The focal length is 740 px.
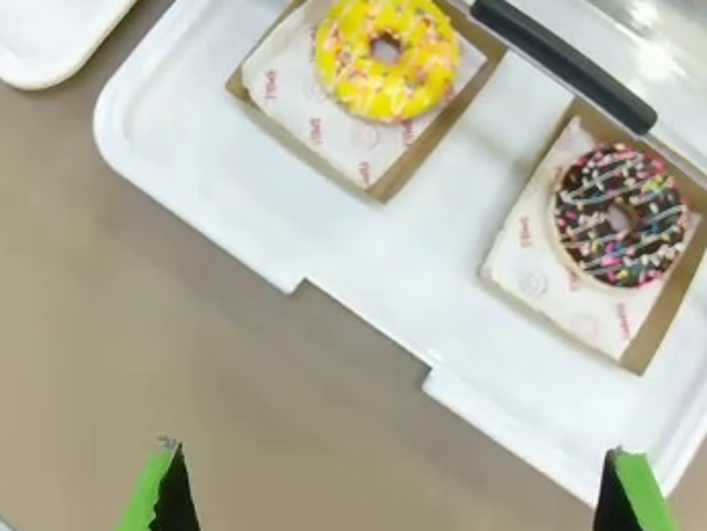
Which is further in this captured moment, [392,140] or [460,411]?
[392,140]

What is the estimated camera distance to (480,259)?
48.7 centimetres

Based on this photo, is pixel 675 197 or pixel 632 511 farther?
pixel 675 197

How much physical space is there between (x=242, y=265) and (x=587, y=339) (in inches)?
9.21

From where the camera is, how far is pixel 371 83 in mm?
462

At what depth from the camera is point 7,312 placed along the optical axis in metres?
0.47

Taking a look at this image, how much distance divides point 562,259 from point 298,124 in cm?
19.8

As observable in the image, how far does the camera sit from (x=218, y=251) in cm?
48.1

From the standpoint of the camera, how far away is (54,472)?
1.497 ft

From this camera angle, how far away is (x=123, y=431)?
0.46 m

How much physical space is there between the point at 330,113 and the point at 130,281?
175 millimetres

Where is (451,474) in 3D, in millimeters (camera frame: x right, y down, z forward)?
(65, 138, 474)

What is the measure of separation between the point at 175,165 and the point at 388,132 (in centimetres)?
14.4

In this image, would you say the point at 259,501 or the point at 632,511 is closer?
the point at 632,511

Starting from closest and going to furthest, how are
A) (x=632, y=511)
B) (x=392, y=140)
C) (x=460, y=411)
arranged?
(x=632, y=511), (x=460, y=411), (x=392, y=140)

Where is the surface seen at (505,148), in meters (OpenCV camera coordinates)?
(0.104, -0.080, 0.495)

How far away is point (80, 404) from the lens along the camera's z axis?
464mm

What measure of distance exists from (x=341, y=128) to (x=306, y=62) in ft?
0.17

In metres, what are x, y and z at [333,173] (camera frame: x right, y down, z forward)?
(-0.013, -0.060, 0.483)

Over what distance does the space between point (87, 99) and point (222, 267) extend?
0.15m

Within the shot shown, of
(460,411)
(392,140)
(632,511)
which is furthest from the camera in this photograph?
(392,140)

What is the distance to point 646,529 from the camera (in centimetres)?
10.7

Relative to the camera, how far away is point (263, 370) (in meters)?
0.47
